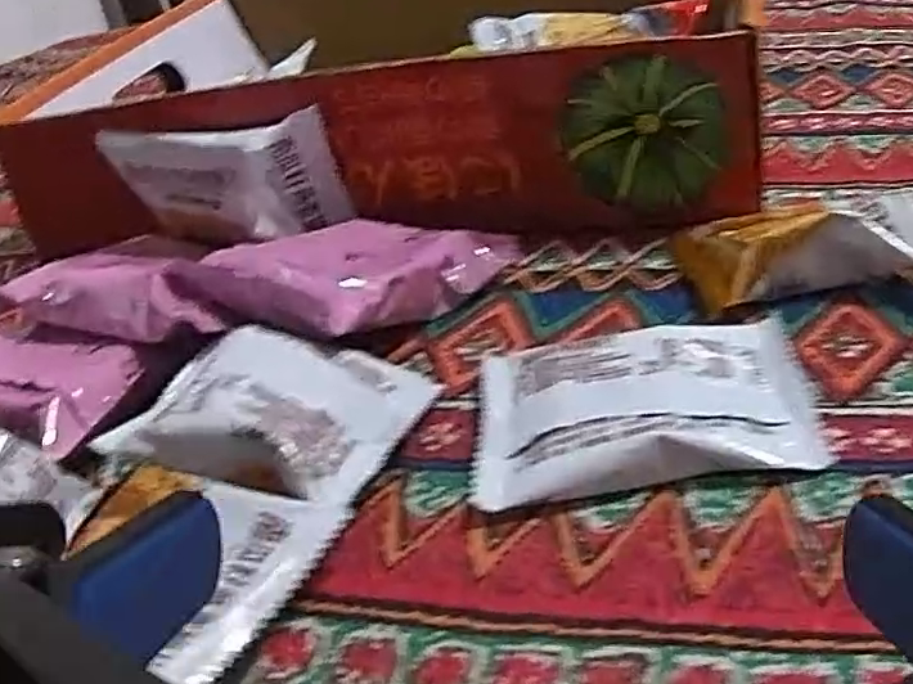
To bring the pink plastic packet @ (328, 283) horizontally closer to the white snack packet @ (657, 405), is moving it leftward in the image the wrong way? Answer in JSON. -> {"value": "yes"}
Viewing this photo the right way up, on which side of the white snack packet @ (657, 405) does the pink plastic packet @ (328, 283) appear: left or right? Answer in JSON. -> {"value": "left"}
